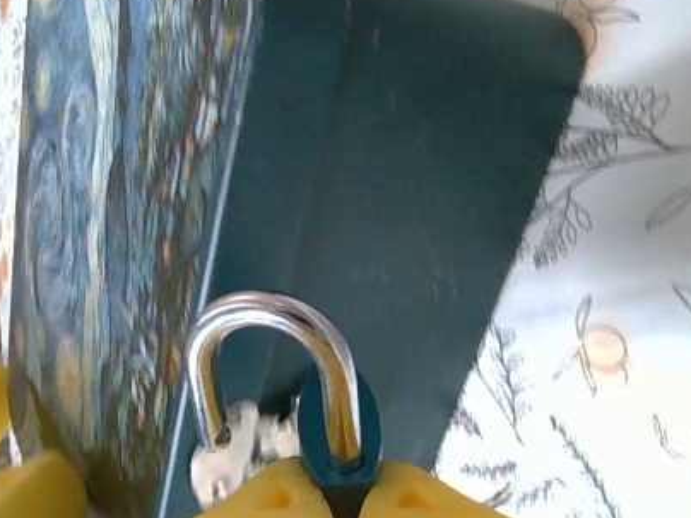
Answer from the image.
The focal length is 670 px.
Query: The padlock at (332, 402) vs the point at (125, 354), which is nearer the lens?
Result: the padlock at (332, 402)
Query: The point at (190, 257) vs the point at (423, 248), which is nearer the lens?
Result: the point at (190, 257)
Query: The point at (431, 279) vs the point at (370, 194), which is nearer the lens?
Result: the point at (370, 194)
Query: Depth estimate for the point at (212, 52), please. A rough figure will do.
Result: approx. 94 mm
